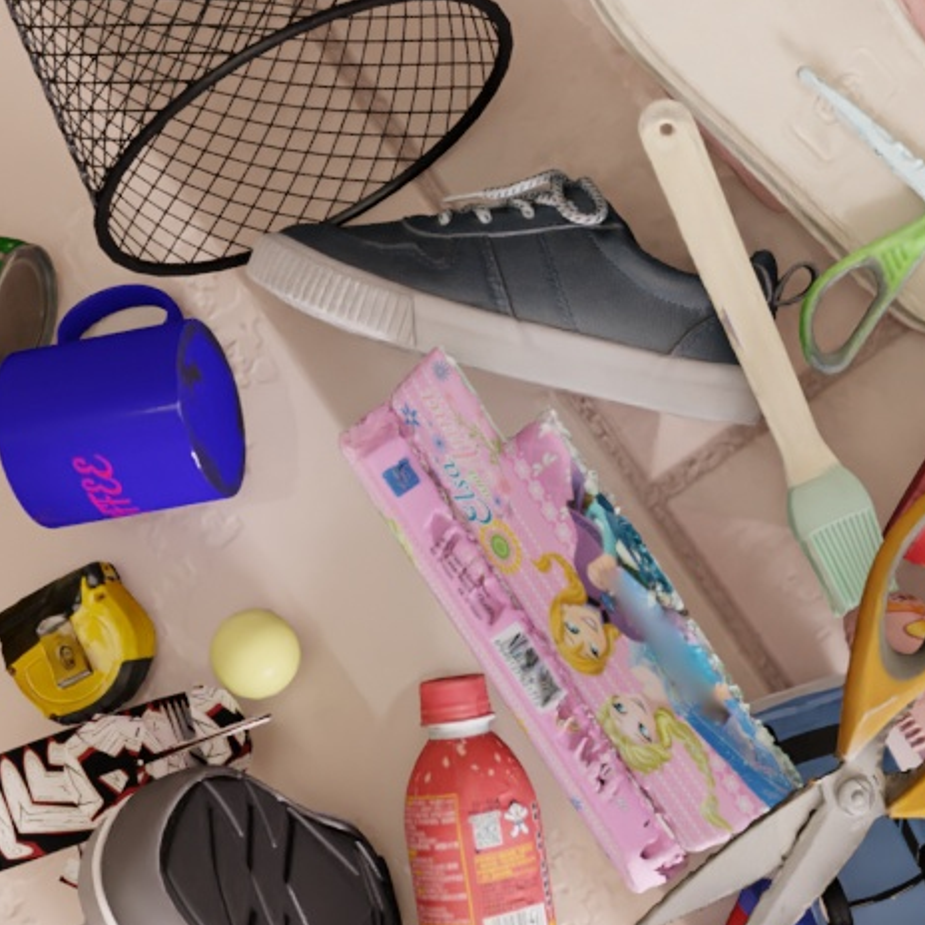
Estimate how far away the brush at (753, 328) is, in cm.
72.9
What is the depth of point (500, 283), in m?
0.724
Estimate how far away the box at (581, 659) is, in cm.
74.4
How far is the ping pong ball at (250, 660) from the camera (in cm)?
81.9
